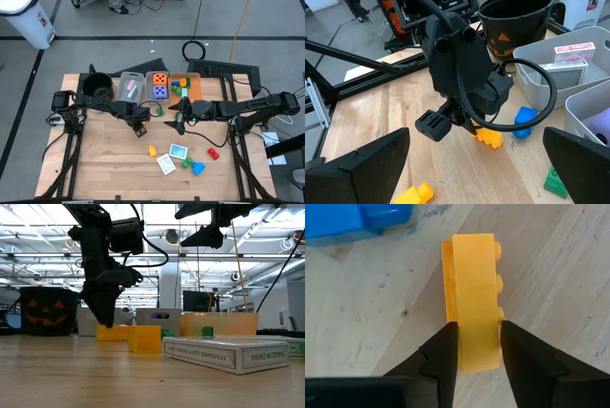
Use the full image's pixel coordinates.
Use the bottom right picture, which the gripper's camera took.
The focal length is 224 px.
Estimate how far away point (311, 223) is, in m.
0.094
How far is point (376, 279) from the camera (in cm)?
13.1
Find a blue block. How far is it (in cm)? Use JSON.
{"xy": [331, 204], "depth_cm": 9.4}
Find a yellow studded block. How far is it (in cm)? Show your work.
Position in the image: (472, 301)
Endpoints: (470, 233), (476, 371)
Size in pixels = √((476 - 470)² + (371 - 233)²) = 138 px
Physical size ≈ 6.4 cm
Depth = focal length × physical size / size in pixels = 224 × 6.4 / 138 = 10.4 cm
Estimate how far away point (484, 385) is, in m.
0.143
